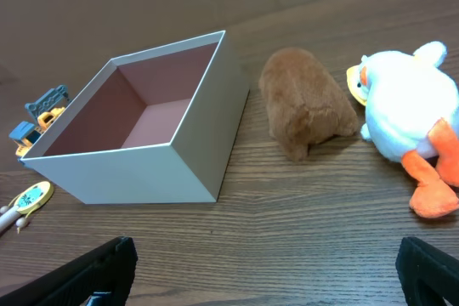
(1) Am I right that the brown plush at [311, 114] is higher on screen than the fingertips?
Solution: Yes.
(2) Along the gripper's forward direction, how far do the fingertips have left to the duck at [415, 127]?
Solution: Around 13 centimeters forward.
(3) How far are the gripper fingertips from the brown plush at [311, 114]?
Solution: Distance is 17 centimeters.
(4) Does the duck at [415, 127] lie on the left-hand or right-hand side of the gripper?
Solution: Right for the duck at [415, 127].
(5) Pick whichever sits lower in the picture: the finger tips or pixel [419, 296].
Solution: Pixel [419, 296] is lower in the picture.
